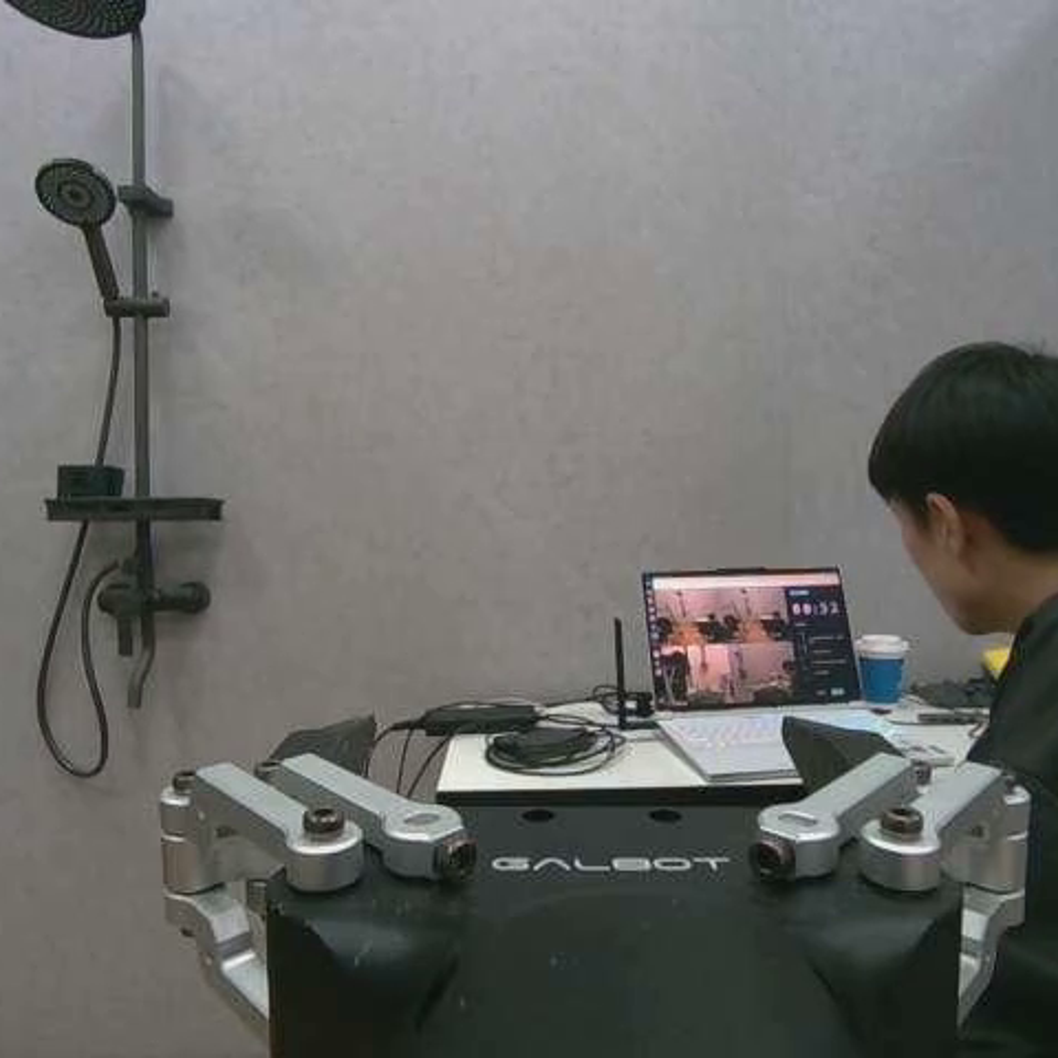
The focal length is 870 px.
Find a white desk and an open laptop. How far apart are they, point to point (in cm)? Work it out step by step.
White desk: pixel (508, 776), depth ~ 114.4 cm
Open laptop: pixel (746, 664), depth ~ 137.5 cm
Difference in the image plane ~ 38.8 cm
Depth difference = 137.5 - 114.4 = 23.1 cm
Straight-line distance = sqrt(difference in the image plane**2 + depth difference**2) = sqrt(38.8**2 + 23.1**2) = 45.2 cm
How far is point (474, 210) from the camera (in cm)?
159.2
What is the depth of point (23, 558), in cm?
158.4
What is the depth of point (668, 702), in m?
1.335
